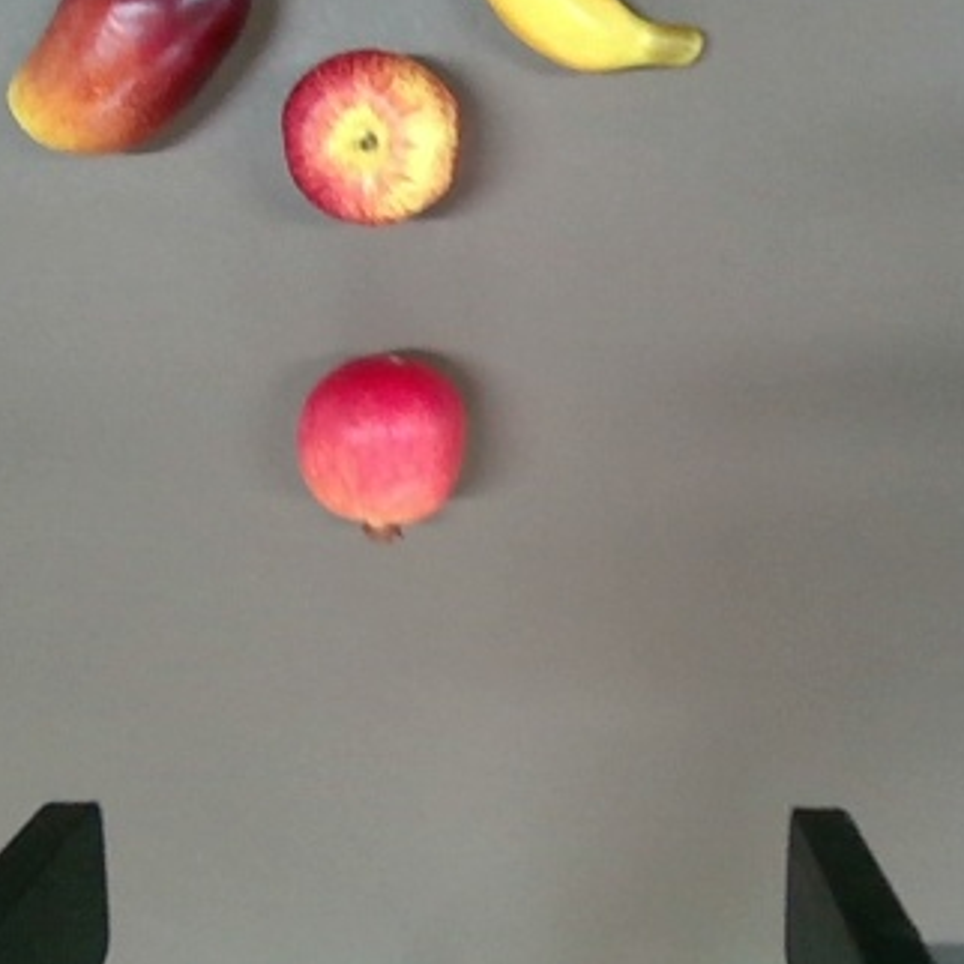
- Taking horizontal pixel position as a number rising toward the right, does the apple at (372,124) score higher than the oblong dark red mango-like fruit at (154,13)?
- Yes
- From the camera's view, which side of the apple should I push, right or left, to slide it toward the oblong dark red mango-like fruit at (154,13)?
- Right
